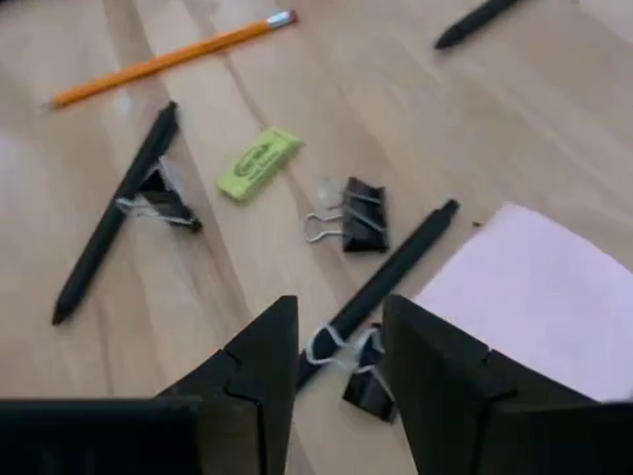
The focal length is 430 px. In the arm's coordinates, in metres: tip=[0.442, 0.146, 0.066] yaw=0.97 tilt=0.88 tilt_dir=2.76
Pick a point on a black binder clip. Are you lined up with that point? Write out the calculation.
Black binder clip: pixel (364, 231)
Going straight down, the gripper lands at: (368, 368)
Error right in the picture ≈ 0.003 m
Error up in the picture ≈ 0.059 m
Picture right, in the arm's axes = (cos(yaw), sin(yaw)) = (cos(0.97), sin(0.97)) = (0.565, 0.825)
Picture up, in the arm's axes = (-sin(yaw), cos(yaw)) = (-0.825, 0.565)
Move = error right · picture right + error up · picture up = 0.003 · (0.565, 0.825) + 0.059 · (-0.825, 0.565) = (-0.047, 0.036) m
Target = tip + move = (0.442, 0.146) + (-0.047, 0.036) = (0.395, 0.182) m
Length of the move = √((-0.047)² + 0.036²) = 0.059 m
Lined up (within 0.02 m)? 0.059 ≥ 0.02, so no
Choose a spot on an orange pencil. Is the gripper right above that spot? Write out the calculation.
Orange pencil: pixel (282, 19)
Going straight down, the gripper lands at: (368, 368)
Error right in the picture ≈ -0.040 m
Error up in the picture ≈ 0.228 m
Picture right, in the arm's axes = (cos(yaw), sin(yaw)) = (cos(0.97), sin(0.97)) = (0.565, 0.825)
Picture up, in the arm's axes = (-sin(yaw), cos(yaw)) = (-0.825, 0.565)
Move = error right · picture right + error up · picture up = -0.040 · (0.565, 0.825) + 0.228 · (-0.825, 0.565) = (-0.211, 0.096) m
Target = tip + move = (0.442, 0.146) + (-0.211, 0.096) = (0.231, 0.242) m
Length of the move = √((-0.211)² + 0.096²) = 0.232 m
Lined up (within 0.02 m)? 0.232 ≥ 0.02, so no
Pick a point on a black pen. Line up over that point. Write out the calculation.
Black pen: pixel (165, 127)
Going straight down, the gripper lands at: (368, 368)
Error right in the picture ≈ -0.110 m
Error up in the picture ≈ 0.144 m
Picture right, in the arm's axes = (cos(yaw), sin(yaw)) = (cos(0.97), sin(0.97)) = (0.565, 0.825)
Picture up, in the arm's axes = (-sin(yaw), cos(yaw)) = (-0.825, 0.565)
Move = error right · picture right + error up · picture up = -0.110 · (0.565, 0.825) + 0.144 · (-0.825, 0.565) = (-0.181, -0.009) m
Target = tip + move = (0.442, 0.146) + (-0.181, -0.009) = (0.261, 0.137) m
Length of the move = √((-0.181)² + (-0.009)²) = 0.181 m
Lined up to begin with (within 0.02 m)? 0.181 ≥ 0.02, so no
